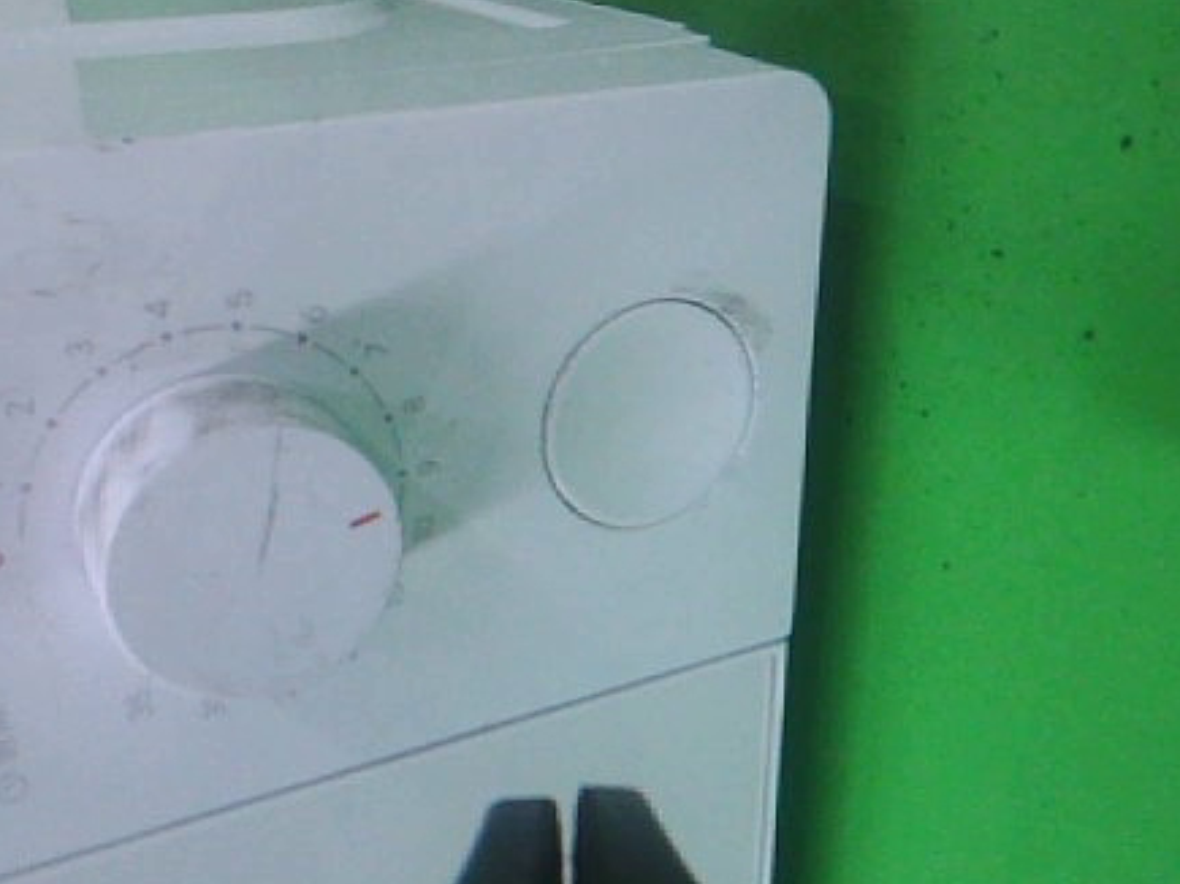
How far off is the round white button from whoever took this picture? Measure in millimeters. Digits only. -> 192
What width must the gripper clear to close on the round white button? Measure in millimeters. Digits only. -> 34
